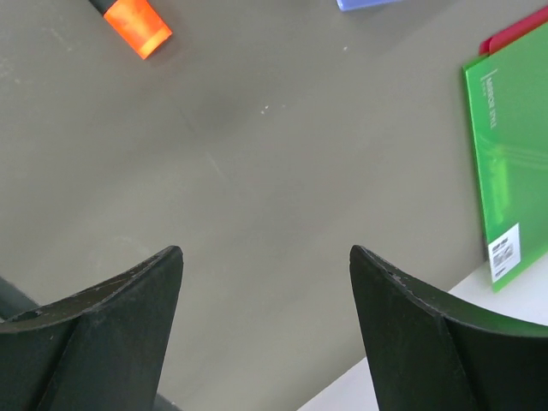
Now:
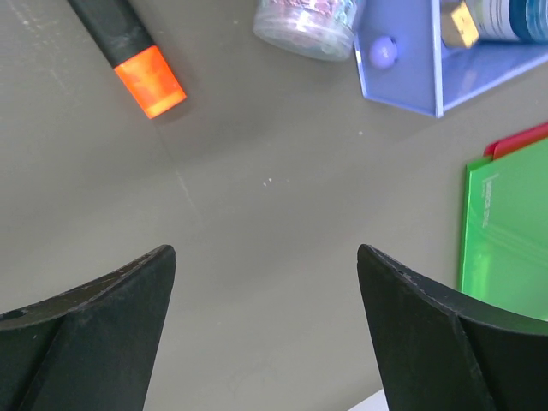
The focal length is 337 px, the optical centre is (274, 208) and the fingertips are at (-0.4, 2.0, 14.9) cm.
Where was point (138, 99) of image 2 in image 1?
[129, 42]
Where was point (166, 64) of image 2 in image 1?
[147, 2]
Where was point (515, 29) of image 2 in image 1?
out of view
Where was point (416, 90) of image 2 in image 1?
out of view
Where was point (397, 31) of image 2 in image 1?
out of view
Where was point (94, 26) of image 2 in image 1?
out of view
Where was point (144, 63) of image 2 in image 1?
[128, 4]
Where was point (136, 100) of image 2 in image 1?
[128, 43]
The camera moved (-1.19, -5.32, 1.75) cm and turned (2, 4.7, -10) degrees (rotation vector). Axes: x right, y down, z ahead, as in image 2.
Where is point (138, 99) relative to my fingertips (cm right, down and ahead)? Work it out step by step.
Match in image 1: (129, 42)
Lens distortion: small
Corrected for the turn = (129, 42) rotated by (-2, -4.7, 10) degrees = (129, 25)
Disparity in y = 25 − 99 = -74 px
Pixels from centre = 25 − 208 = -183 px
Depth = (focal length × move down − pixels from centre × move ahead) ÷ disparity = (337 × (-5.32) − (-183) × 1.75) ÷ (-74) = (-1792.84 − (-320.25)) ÷ (-74) = -1472.59 ÷ (-74) = 19.9 cm
Right of the camera = (x − centre x) × depth ÷ focal length = (138 − 274) × 19.9 ÷ 337 = -8.0 cm
Down from the camera = (y − centre y) × depth ÷ focal length = (99 − 208) × 19.9 ÷ 337 = -6.4 cm
From the fingertips = (right, down, depth) − fingertips = (-8.0, -6.4, 19.9) − (-0.4, 2.0, 14.9) = (-7.6, -8.4, 5.0) cm
Would closing now pinch that exact spot? no
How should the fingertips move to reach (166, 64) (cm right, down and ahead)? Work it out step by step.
Match in image 1: (147, 2)
Lens distortion: small
Corrected for the turn = (147, 2) rotated by (-2, -4.7, 10) degrees = (155, -9)
Disparity in y = -9 − 64 = -73 px
Pixels from centre = -9 − 208 = -217 px
Depth = (focal length × move down − pixels from centre × move ahead) ÷ disparity = (337 × (-5.32) − (-217) × 1.75) ÷ (-73) = (-1792.84 − (-379.75)) ÷ (-73) = -1413.09 ÷ (-73) = 19.4 cm
Right of the camera = (x − centre x) × depth ÷ focal length = (166 − 274) × 19.4 ÷ 337 = -6.2 cm
Down from the camera = (y − centre y) × depth ÷ focal length = (64 − 208) × 19.4 ÷ 337 = -8.3 cm
From the fingertips = (right, down, depth) − fingertips = (-6.2, -8.3, 19.4) − (-0.4, 2.0, 14.9) = (-5.8, -10.3, 4.5) cm
Would closing now pinch that exact spot? no
